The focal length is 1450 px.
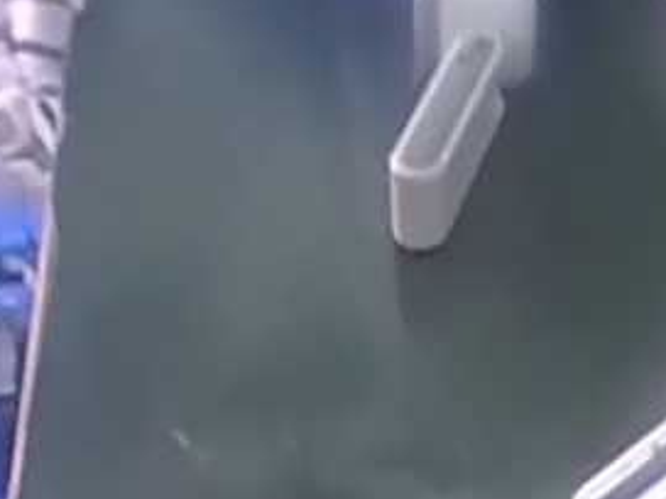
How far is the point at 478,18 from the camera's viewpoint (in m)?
0.593

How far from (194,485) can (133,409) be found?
0.145 ft

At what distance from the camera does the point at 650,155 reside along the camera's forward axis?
0.704m

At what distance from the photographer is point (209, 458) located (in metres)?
0.488

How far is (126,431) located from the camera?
50.8 centimetres

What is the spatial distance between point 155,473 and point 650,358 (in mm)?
280

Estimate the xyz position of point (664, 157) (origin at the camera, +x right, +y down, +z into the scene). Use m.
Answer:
(0.163, -0.046, 0.702)

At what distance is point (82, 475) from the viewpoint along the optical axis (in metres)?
0.503

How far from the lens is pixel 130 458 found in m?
0.501

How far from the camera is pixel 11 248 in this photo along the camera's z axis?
1058 mm

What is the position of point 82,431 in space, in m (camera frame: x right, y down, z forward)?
(-0.087, 0.064, 0.512)

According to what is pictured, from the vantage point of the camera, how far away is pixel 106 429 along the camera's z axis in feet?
1.674

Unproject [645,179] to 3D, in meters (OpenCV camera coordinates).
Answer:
(0.153, -0.035, 0.702)

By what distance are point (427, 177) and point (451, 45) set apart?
0.274ft

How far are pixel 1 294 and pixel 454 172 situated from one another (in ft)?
1.956

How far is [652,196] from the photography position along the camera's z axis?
0.702m
